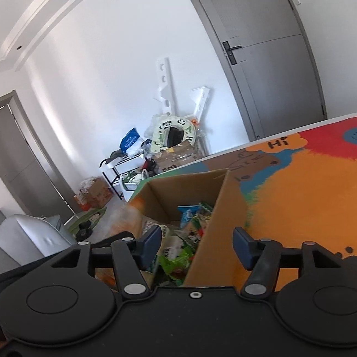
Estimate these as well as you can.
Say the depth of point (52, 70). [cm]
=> 184.8 cm
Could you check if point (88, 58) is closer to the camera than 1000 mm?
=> no
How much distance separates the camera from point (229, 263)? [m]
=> 0.223 m
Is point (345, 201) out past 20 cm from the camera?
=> yes
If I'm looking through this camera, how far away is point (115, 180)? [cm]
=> 232.0 cm
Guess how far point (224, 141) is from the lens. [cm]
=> 197.7 cm
